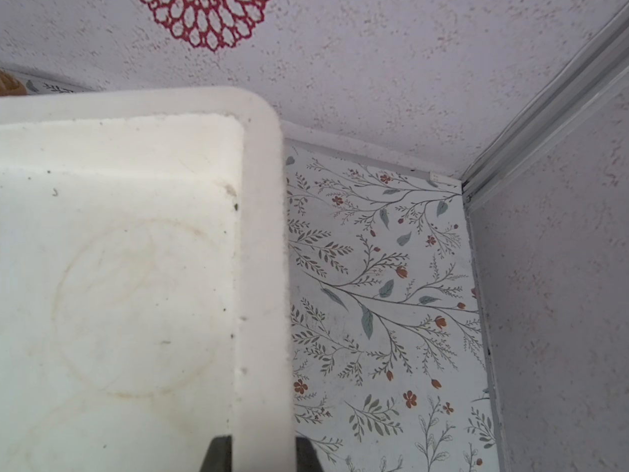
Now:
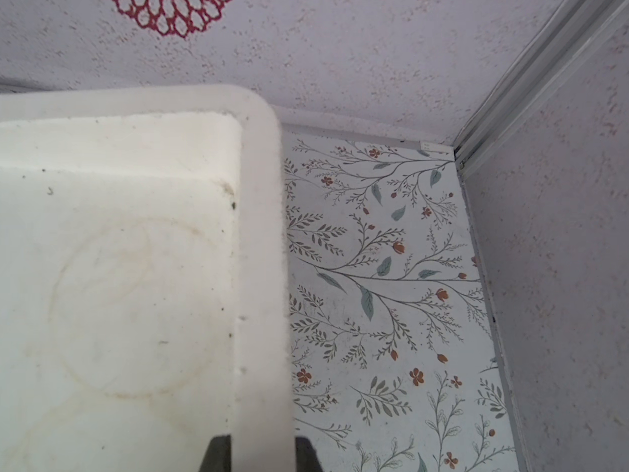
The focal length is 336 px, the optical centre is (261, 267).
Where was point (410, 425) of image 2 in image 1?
[400, 445]
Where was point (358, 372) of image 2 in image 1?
[353, 388]
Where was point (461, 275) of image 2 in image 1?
[460, 305]
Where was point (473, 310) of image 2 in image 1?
[469, 340]
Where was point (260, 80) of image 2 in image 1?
[282, 99]
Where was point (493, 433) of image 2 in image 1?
[480, 462]
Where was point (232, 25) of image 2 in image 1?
[261, 44]
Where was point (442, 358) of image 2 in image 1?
[436, 383]
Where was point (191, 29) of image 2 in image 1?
[221, 44]
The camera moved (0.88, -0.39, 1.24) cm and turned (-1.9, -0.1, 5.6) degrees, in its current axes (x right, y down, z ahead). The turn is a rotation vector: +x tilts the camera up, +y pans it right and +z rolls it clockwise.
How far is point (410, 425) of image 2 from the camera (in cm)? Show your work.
Same point in image 1: (400, 445)
Lens distortion: small, but non-square pixels can throw off triangulation
Estimated depth ~ 35.6 cm
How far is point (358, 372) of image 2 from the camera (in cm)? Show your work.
Same point in image 1: (353, 388)
Lens distortion: small, but non-square pixels can throw off triangulation
Estimated depth ~ 37.1 cm
